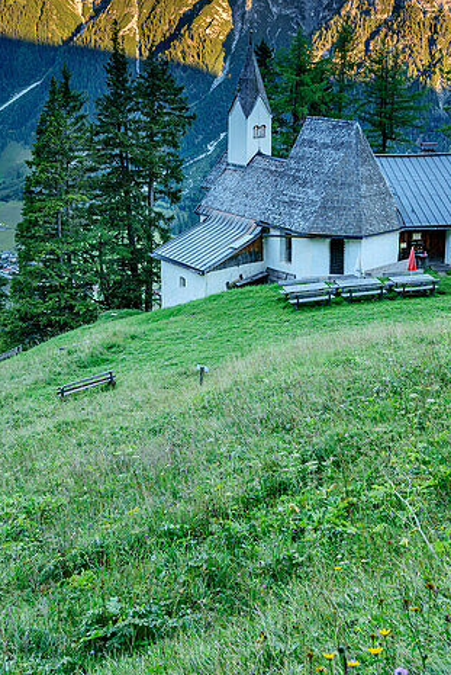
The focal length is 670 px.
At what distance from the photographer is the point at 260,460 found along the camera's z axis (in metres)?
10.4

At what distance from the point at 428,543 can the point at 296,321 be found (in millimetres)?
20108

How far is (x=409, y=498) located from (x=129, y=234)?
34.4 meters

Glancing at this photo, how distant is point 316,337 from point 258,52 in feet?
105

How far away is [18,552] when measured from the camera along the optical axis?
973 cm

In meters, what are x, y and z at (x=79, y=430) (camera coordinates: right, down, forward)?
(-3.23, 1.84, 15.70)

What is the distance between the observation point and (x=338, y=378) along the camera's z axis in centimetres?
1370

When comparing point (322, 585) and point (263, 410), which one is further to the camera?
point (263, 410)

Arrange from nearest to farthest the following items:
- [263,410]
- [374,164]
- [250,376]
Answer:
[263,410]
[250,376]
[374,164]

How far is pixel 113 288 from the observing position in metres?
41.2

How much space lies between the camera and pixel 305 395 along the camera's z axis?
13.1 m

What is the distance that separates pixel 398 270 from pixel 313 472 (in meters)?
25.6

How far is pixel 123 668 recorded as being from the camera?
6.11 meters

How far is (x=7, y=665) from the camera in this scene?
22.3ft

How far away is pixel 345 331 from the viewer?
2122 centimetres

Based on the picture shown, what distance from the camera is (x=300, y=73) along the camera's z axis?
43.5 metres

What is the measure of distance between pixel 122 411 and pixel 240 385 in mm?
2963

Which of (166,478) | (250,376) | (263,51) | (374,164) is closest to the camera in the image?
(166,478)

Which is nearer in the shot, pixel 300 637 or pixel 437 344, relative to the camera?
pixel 300 637

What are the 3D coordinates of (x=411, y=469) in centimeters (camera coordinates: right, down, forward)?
(228, 148, 880)

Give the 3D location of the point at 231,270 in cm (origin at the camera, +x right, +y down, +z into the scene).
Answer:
(32, -383, 3580)

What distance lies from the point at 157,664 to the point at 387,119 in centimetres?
4226

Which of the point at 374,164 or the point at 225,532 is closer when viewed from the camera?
the point at 225,532
